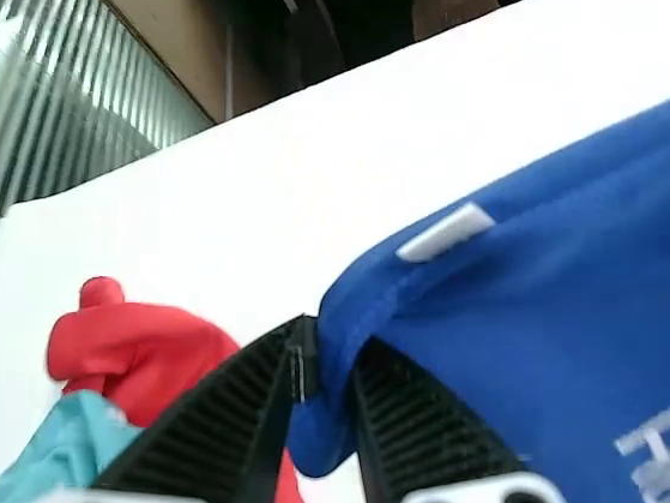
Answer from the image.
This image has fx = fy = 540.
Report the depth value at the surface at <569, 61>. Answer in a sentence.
It's roughly 0.438 metres from the lens.
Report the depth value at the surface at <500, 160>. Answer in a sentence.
It's roughly 0.414 metres from the lens.
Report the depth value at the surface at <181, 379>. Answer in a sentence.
It's roughly 0.406 metres from the lens.
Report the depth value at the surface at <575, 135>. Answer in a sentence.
It's roughly 0.400 metres from the lens.
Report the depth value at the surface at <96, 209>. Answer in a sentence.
It's roughly 0.580 metres from the lens.
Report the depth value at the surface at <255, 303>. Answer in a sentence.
It's roughly 0.435 metres from the lens.
